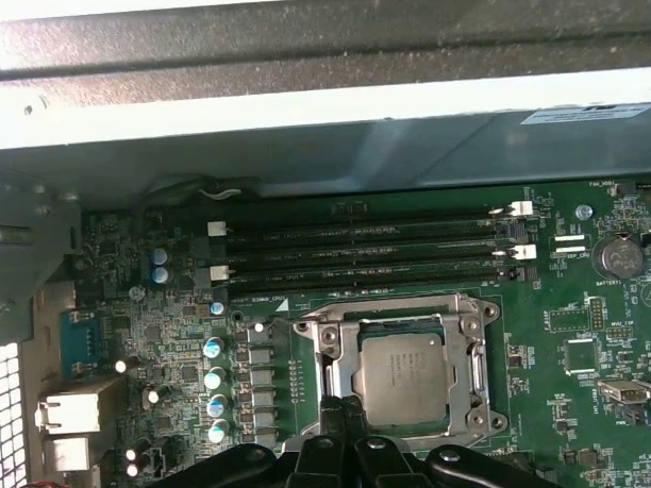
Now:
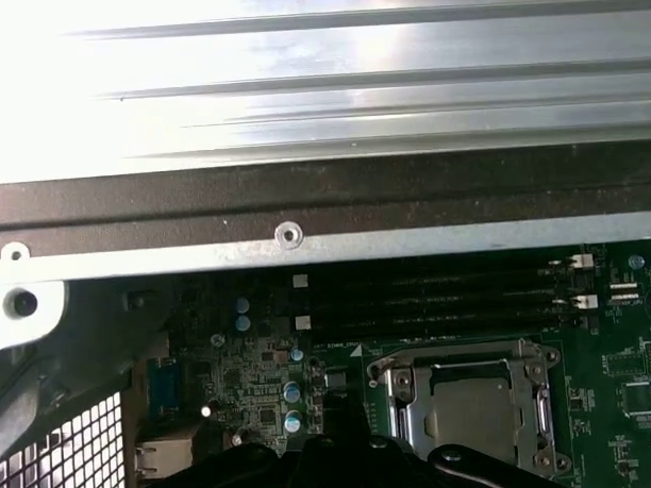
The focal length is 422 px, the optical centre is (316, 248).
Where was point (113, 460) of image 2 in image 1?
[4, 413]
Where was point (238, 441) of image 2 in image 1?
[155, 398]
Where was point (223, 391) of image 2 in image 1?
[144, 347]
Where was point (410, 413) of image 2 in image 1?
[336, 370]
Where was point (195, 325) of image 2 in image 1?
[113, 278]
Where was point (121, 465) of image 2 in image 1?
[18, 419]
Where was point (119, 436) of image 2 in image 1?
[15, 389]
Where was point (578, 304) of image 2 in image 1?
[515, 255]
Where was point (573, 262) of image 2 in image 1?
[513, 209]
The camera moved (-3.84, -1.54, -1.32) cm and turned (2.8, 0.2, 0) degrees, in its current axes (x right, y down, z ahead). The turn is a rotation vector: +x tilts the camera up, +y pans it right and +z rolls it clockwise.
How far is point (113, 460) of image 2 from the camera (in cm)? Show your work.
Match in image 1: (4, 413)
Lens distortion: small
Without the rotation = (4, 413) rotated by (-2.8, -0.2, 0) degrees = (-5, 438)
Shift in x = -5 - 113 = -118 px
Pixels from centre = -5 - 316 = -321 px
Depth = (focal length · move right - pixels from centre · move ahead) / shift = (422 · (-3.84) - (-321) · (-1.32)) / (-118) = (-1620.48 - 423.72) / (-118) = -2044.2 / (-118) = 17.3 cm
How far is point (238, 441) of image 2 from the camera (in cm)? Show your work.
Match in image 1: (155, 398)
Lens distortion: small
Without the rotation = (155, 398) rotated by (-2.8, -0.2, 0) degrees = (150, 422)
Shift in x = 150 - 238 = -88 px
Pixels from centre = 150 - 316 = -166 px
Depth = (focal length · move right - pixels from centre · move ahead) / shift = (422 · (-3.84) - (-166) · (-1.32)) / (-88) = (-1620.48 - 219.12) / (-88) = -1839.6 / (-88) = 20.9 cm
